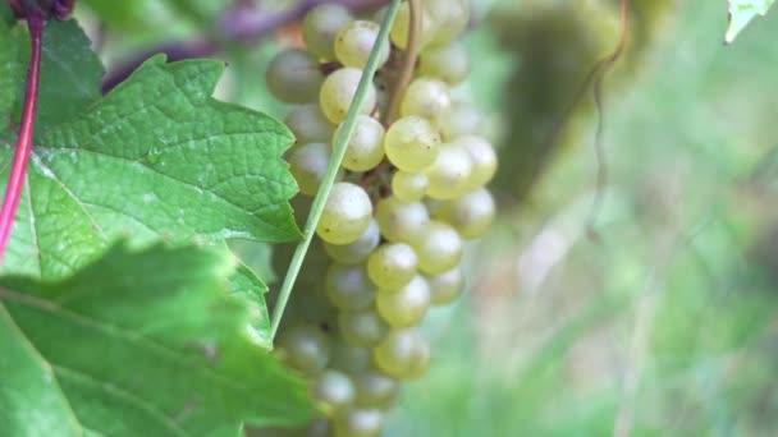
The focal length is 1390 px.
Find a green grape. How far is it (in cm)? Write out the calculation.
Position in the image: (344, 214)
Edge pixels: (332, 243), (358, 185)
Size in pixels = sqrt((358 - 332)^2 + (243 - 185)^2) = 64 px
Real size: about 1.5 cm
Depth = focal length * real size / size in pixels = 1390 * 1.5 / 64 = 32.6 cm
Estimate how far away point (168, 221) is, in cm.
31.1
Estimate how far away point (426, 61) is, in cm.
36.2
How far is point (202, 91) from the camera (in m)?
0.320
